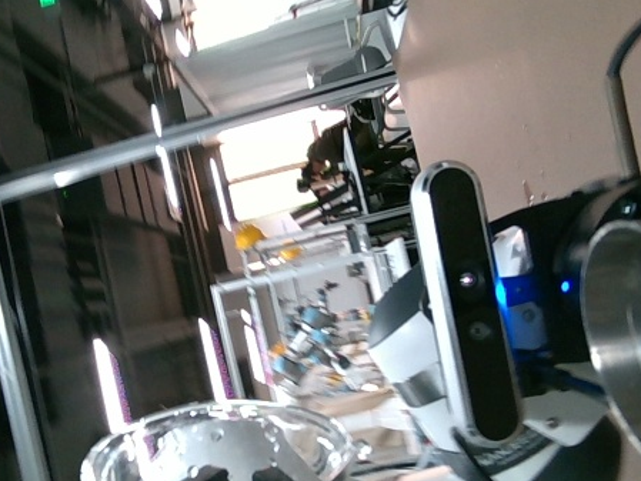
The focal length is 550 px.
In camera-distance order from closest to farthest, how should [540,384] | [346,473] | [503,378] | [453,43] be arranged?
[346,473] → [503,378] → [540,384] → [453,43]

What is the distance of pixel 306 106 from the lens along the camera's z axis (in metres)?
1.39

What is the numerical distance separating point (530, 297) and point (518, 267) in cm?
1.2

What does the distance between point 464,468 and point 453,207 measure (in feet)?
0.52

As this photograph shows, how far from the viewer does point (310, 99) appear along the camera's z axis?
4.539ft

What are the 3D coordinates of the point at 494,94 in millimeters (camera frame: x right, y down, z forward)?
(222, -186, 738)

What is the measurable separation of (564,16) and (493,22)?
183 millimetres

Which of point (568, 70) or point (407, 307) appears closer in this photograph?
point (407, 307)

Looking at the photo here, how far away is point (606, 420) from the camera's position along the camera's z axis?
0.30m

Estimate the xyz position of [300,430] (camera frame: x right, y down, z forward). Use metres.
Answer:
(-0.005, 0.048, 0.136)

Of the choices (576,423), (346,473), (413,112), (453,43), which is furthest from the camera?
(413,112)

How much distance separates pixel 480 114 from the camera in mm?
815

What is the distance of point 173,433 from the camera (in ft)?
0.44

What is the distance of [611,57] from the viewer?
45.4 centimetres

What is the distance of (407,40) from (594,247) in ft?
3.55

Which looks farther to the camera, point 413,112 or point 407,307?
point 413,112

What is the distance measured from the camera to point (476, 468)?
27.3 centimetres

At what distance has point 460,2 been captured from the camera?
0.79 metres

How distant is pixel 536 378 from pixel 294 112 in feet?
4.08

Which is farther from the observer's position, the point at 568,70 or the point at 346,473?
the point at 568,70

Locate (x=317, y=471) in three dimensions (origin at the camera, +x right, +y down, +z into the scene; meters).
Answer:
(-0.001, 0.055, 0.128)

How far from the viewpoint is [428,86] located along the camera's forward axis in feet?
3.52
